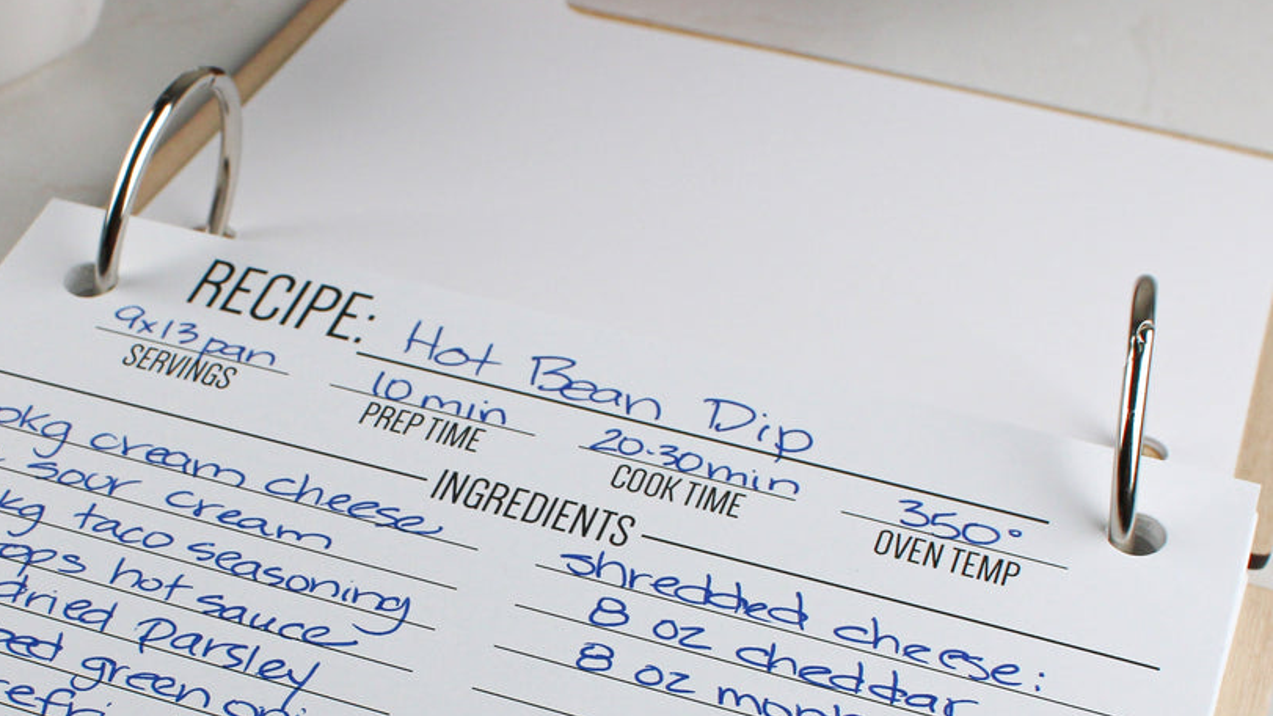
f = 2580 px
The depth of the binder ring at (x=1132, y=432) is 36 cm.
